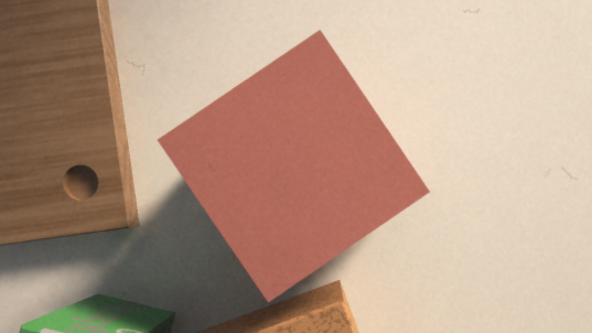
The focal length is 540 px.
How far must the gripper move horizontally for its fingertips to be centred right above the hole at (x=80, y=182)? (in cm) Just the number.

10

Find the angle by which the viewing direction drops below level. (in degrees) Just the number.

85

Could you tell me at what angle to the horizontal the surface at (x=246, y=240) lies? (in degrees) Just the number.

0

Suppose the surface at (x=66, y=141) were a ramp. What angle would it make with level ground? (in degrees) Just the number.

0

